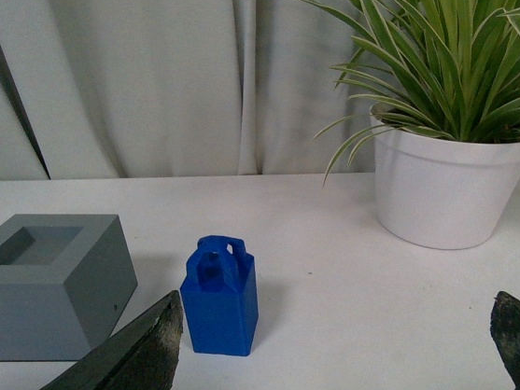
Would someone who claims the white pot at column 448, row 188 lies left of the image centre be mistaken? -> Yes.
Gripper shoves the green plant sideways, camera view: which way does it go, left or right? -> Right.
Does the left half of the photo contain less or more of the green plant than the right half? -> Less.
